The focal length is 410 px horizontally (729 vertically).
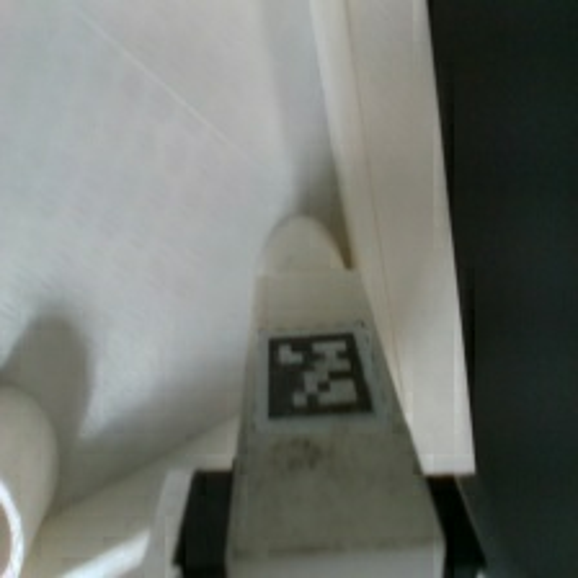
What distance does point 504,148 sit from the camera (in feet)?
0.466

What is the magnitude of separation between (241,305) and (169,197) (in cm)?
3.3

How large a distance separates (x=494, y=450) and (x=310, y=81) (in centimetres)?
11.2

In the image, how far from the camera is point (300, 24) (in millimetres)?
129

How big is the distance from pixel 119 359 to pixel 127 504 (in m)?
0.030

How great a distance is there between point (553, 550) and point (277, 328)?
15.9 centimetres

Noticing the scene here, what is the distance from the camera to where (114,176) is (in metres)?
0.137

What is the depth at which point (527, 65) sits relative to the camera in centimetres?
13.7

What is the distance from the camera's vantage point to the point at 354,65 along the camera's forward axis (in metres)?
0.107

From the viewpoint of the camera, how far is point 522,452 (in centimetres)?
16.7

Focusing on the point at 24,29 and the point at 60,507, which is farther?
the point at 60,507

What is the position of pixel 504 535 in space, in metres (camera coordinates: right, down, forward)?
(0.090, 0.061, 0.175)

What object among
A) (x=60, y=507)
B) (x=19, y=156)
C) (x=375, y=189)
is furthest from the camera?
(x=60, y=507)

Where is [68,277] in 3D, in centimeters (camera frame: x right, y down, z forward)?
(-7.9, -0.1, 14.3)

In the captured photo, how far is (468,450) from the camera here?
0.133m

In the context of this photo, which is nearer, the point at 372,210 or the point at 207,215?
the point at 372,210

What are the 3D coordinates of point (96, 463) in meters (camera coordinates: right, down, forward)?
(-0.076, 0.039, 0.159)

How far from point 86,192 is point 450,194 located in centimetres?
12.5

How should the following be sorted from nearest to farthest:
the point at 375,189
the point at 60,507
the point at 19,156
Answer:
the point at 375,189
the point at 19,156
the point at 60,507

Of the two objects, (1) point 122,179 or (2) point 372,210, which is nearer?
(2) point 372,210

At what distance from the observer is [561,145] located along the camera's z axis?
14.3 cm

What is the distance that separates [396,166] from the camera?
0.113 m

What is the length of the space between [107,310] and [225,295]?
0.139 ft
